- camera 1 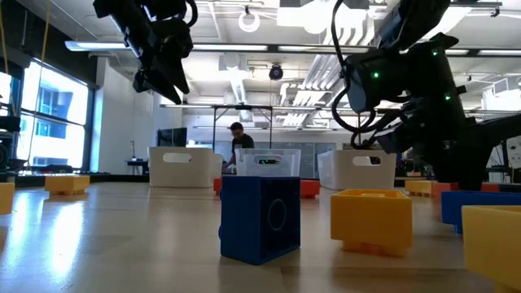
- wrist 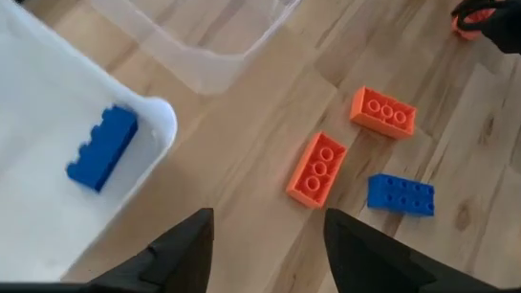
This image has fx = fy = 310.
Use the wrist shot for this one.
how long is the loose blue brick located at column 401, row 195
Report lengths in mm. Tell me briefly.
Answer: Roughly 66 mm at its longest.
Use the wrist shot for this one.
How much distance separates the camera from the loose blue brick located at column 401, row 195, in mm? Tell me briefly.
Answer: Roughly 298 mm from the viewpoint.
